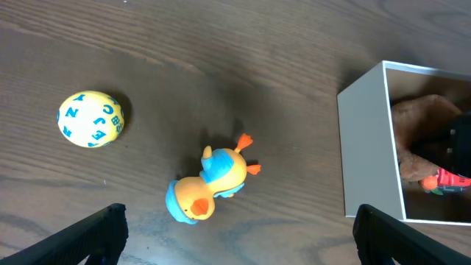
**Question:** Vector, fingertips to the orange-and-yellow duck toy, camera axes x right, y up, z backward, mm.
**Answer:** [-48, -31, -162]

**Question:** Compute the offset of the ball from the fingertips (where they meet when closed) in the camera frame, x right, y up, z backward, in mm.
**Answer:** [-154, 47, -154]

